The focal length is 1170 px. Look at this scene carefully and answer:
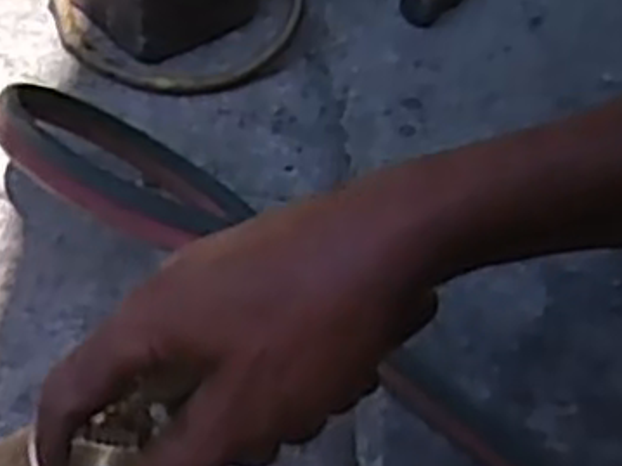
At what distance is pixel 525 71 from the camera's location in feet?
3.178

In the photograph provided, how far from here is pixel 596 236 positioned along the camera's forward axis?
0.399m

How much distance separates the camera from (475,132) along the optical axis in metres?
0.895

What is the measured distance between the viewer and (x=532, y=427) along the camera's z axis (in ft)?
2.413

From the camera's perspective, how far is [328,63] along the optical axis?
947mm

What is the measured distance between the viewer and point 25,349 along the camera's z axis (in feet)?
2.495

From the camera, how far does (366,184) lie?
381 mm

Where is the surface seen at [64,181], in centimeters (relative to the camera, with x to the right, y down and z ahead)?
(-13.1, -2.8, 62.7)

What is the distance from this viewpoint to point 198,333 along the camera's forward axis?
377 millimetres

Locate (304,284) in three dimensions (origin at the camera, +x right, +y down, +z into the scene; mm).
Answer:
(-2, 16, 370)

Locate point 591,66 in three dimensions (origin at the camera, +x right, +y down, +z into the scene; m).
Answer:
(0.237, -0.140, 0.976)

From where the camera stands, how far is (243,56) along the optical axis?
0.943m

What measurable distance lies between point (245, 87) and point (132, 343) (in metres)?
0.552

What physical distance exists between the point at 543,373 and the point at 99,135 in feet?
1.111
